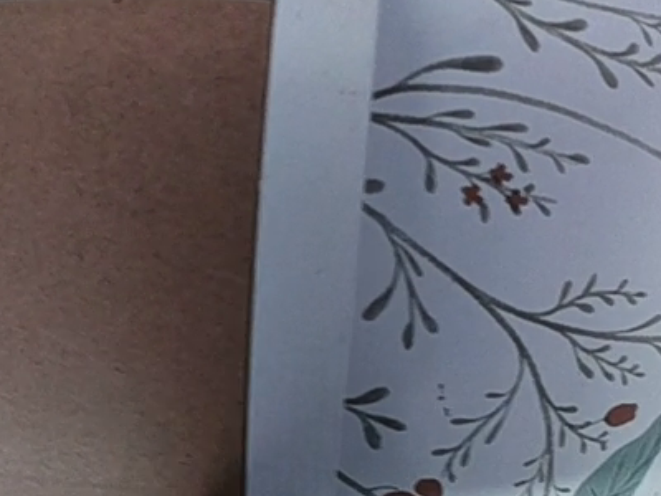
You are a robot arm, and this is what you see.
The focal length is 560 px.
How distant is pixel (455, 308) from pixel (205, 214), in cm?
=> Roughly 4.8 centimetres.
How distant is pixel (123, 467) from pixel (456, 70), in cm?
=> Roughly 9.3 centimetres.
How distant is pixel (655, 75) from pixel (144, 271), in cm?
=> Roughly 10.3 centimetres.
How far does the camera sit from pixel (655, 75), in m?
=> Roughly 0.097 metres.
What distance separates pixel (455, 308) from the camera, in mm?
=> Roughly 101 millimetres.
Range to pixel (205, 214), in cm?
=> Roughly 8.7 centimetres.
